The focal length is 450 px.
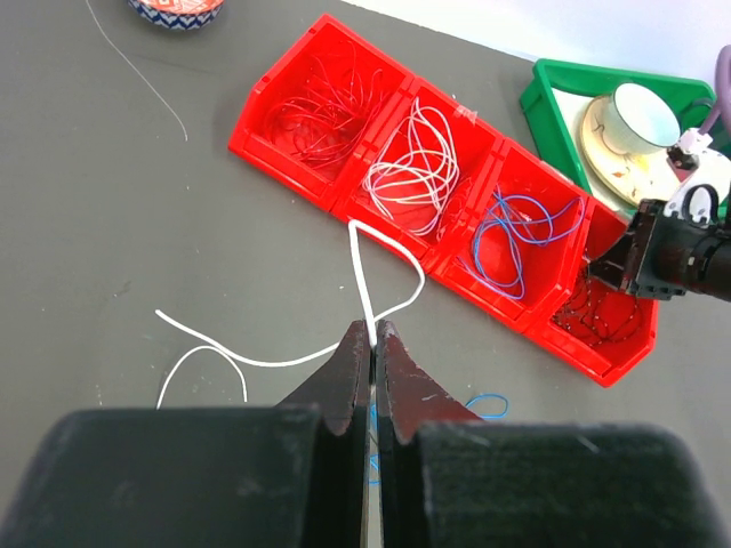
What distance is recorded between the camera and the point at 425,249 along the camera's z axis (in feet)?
1.481

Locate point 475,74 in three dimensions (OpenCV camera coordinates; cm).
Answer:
(15.2, -29.1, 64.6)

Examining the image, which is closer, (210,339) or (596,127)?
(210,339)

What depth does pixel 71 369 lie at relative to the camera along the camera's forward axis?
1.172 feet

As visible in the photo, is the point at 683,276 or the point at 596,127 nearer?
the point at 683,276

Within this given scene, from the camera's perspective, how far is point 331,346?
43.5 cm

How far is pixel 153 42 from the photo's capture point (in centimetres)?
48.7

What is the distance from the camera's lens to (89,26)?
18.46 inches

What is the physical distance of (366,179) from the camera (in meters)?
0.489

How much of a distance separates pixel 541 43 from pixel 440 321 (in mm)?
521

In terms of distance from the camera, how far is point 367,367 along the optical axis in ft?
0.341

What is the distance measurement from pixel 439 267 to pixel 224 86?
31.3cm

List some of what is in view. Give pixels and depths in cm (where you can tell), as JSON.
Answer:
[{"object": "red tray", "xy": [266, 82], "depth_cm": 43.4}, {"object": "white cable", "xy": [359, 274]}]

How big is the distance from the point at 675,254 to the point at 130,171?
0.526 metres

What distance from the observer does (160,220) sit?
0.422 m

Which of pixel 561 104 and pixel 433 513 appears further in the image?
pixel 561 104

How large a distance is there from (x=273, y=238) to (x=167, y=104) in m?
0.184

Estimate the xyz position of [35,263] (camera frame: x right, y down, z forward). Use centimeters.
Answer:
(-28.5, -1.0, 37.5)
